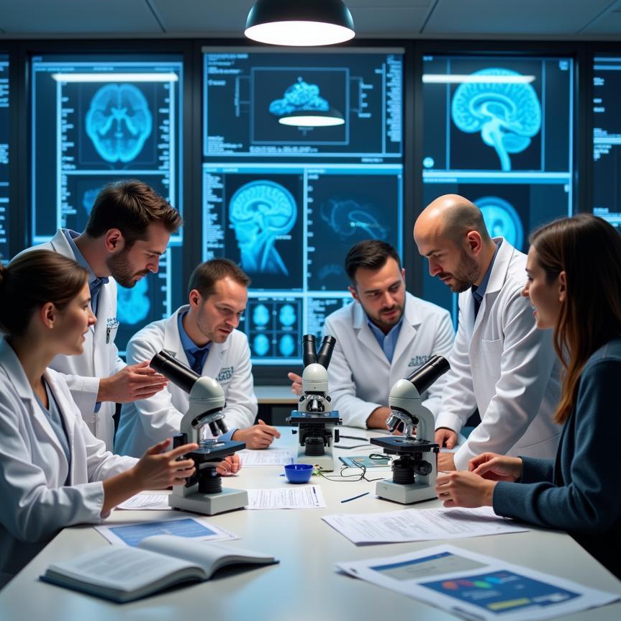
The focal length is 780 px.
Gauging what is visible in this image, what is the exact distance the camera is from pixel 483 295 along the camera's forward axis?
8.82ft

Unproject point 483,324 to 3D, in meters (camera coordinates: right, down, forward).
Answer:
(0.59, 0.05, 2.67)

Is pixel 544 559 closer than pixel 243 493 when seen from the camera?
Yes

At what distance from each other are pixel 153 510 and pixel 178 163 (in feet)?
9.29

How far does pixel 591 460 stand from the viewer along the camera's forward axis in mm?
1574

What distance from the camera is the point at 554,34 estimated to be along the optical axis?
427cm

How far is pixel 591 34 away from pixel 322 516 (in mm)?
3483

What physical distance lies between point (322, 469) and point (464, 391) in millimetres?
854

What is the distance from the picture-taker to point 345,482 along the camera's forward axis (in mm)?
2223

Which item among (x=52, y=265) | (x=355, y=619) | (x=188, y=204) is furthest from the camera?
(x=188, y=204)

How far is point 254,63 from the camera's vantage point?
4343mm

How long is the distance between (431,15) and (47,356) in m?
2.93

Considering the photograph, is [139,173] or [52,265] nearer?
[52,265]

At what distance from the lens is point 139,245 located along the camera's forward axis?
2.72 metres

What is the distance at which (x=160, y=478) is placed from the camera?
174 centimetres

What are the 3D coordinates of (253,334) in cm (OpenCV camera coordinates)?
(-32, 13, 442)

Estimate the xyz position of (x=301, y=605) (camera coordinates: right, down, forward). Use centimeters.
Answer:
(-2, 48, 127)

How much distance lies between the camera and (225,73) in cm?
435

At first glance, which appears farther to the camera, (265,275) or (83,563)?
(265,275)

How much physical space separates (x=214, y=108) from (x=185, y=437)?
2845 mm

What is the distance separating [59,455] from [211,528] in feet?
1.37

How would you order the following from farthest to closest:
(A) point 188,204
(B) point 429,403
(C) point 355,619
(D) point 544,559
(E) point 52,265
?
(A) point 188,204 → (B) point 429,403 → (E) point 52,265 → (D) point 544,559 → (C) point 355,619

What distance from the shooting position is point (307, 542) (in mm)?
1619
